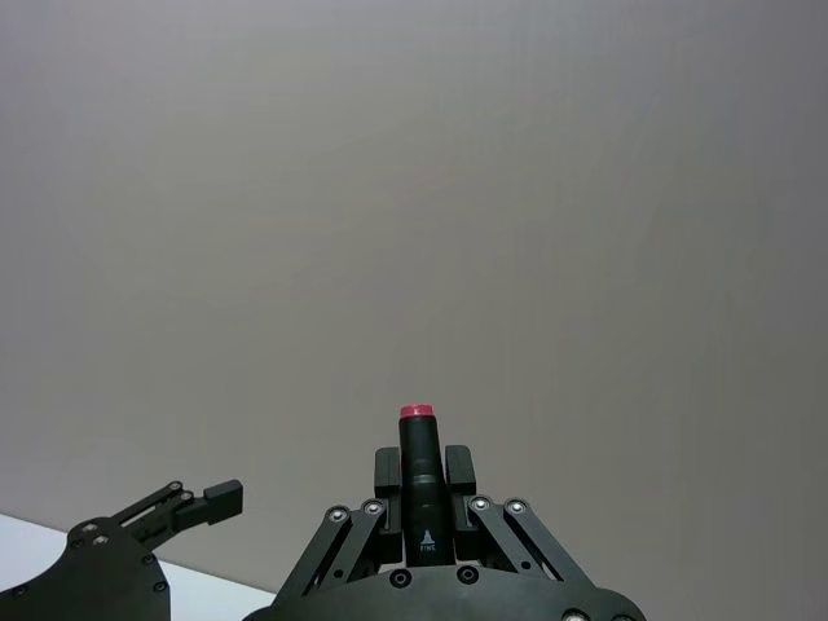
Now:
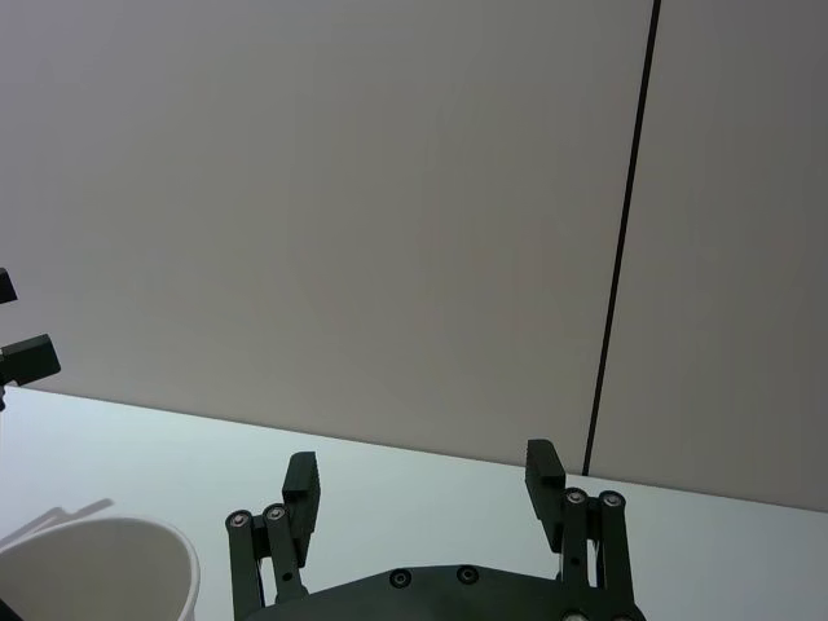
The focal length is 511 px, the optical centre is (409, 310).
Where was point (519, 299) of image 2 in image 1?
[725, 528]
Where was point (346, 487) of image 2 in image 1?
out of view
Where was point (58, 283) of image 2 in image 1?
[193, 449]
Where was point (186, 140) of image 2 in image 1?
[365, 326]
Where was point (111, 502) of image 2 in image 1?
out of view
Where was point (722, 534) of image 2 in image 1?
out of view
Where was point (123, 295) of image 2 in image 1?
[261, 469]
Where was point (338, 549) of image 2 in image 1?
out of view
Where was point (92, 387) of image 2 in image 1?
[203, 562]
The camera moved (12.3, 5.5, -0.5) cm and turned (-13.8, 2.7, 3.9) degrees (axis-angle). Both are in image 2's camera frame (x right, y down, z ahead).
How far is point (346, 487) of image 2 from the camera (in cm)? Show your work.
In image 1: out of view, so can't triangulate
Depth ≈ 42.2 cm
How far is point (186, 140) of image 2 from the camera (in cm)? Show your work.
In image 1: (365, 326)
Lens distortion: small
Without the rotation = (365, 326) rotated by (13.8, -2.7, -3.9) degrees = (336, 205)
Parallax in x = 336 - 186 = 150 px
Pixels from centre = 336 - 409 = -73 px
Depth = (focal length * move right - pixels from centre * move ahead) / parallax = (511 * 12.3 - (-73) * (-0.5)) / 150 = (6285.3 - 36.5) / 150 = 6248.8 / 150 = 41.7 cm
